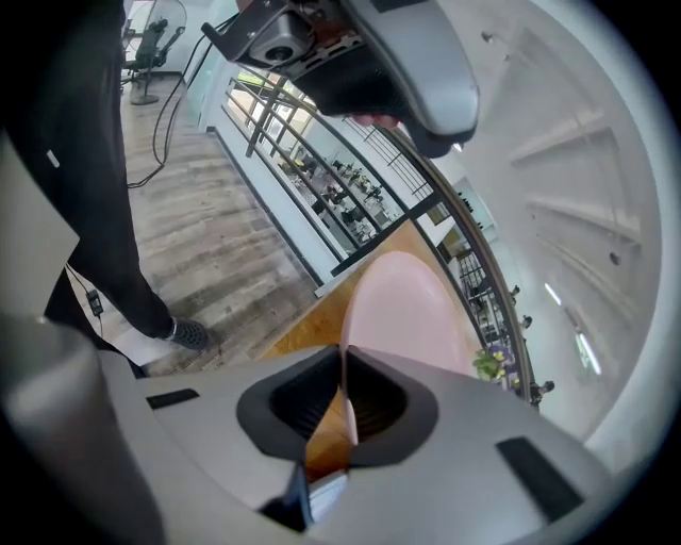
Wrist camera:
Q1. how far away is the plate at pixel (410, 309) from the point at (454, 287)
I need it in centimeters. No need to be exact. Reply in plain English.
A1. The distance of the point at (454, 287) from the plate at pixel (410, 309) is about 74 cm.

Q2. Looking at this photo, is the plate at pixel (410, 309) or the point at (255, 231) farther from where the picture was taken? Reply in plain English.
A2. For the plate at pixel (410, 309) versus the point at (255, 231), the deeper object is the point at (255, 231).

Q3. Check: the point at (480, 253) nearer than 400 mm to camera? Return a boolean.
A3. false

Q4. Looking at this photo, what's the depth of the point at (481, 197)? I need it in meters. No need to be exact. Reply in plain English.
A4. Seen from the camera, the point at (481, 197) lies at a depth of 3.93 m.

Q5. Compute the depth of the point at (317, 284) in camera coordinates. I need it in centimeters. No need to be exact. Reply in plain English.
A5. The point at (317, 284) lies at roughly 114 cm from the camera.

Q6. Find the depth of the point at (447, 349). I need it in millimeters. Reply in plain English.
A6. The z-distance from the camera to the point at (447, 349) is 172 mm.

